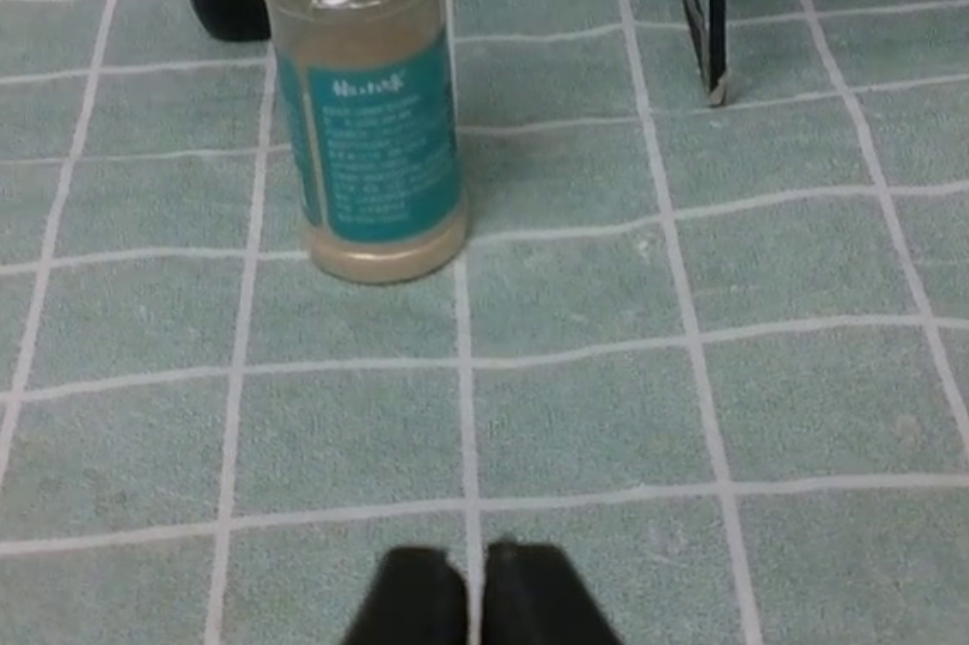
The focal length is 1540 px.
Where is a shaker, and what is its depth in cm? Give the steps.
Pixel: (360, 36)
Opposite edges: (272, 43), (447, 19)
Size in pixels = √((447 − 272)² + (43 − 19)²) = 177 px
Actual size ≈ 3.5 cm
Depth = focal length × actual size / size in pixels = 1540 × 3.5 / 177 = 30.5 cm
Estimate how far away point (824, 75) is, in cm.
38.8
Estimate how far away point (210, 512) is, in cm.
30.0
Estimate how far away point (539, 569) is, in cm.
10.9
